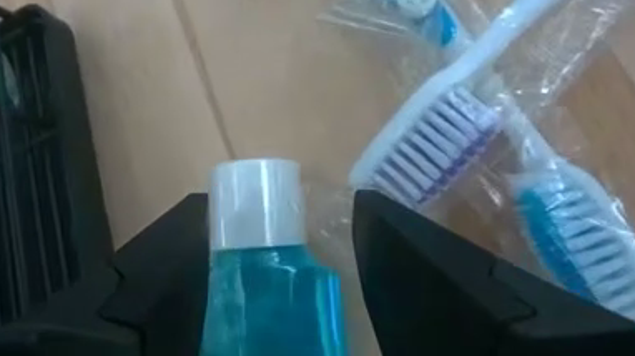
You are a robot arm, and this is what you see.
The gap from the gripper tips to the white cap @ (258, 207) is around 0.7 centimeters.
